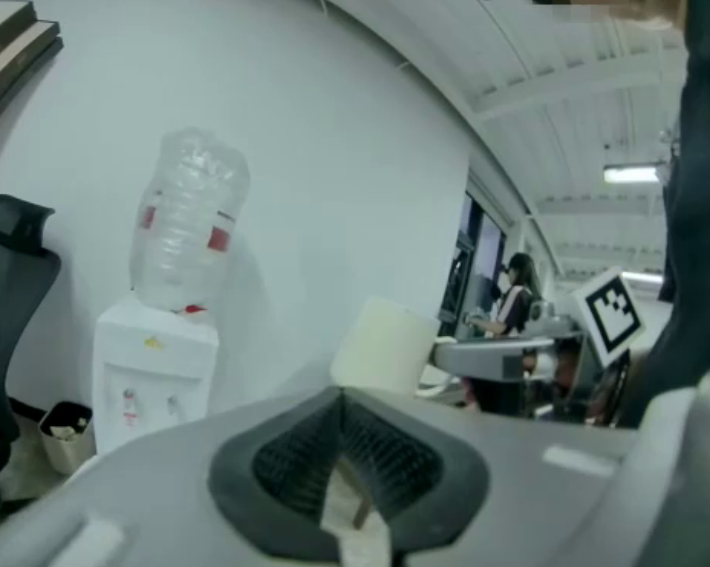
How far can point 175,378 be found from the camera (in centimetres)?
42.3

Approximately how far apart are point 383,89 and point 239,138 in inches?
39.48

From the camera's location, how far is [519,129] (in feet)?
5.480

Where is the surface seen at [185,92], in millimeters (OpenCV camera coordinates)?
(-676, -798, 626)

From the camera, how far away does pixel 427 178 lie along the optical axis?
149.9 cm

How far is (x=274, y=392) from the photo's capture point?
101.7 cm

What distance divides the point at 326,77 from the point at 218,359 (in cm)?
151.6

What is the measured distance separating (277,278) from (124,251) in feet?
2.061

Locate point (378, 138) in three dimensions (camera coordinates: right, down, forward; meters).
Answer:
(0.154, -0.848, 1.216)

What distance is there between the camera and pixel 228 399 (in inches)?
34.83

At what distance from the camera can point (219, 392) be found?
2.819 ft

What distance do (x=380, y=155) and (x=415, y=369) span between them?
1.321 metres

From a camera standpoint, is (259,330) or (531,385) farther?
(259,330)

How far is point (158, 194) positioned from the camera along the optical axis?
404mm

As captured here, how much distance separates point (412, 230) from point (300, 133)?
87.3 centimetres

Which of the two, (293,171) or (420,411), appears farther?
(293,171)

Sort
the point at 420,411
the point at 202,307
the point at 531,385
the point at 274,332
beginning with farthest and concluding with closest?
the point at 274,332, the point at 202,307, the point at 531,385, the point at 420,411

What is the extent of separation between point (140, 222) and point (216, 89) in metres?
0.755

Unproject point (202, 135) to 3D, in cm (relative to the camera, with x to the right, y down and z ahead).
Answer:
(-35.7, -35.9, 42.1)

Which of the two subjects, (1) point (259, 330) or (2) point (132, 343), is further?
(1) point (259, 330)

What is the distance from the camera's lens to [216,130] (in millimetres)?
735

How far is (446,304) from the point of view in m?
2.465

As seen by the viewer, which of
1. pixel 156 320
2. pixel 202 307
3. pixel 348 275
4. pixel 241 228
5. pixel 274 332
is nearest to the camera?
pixel 156 320
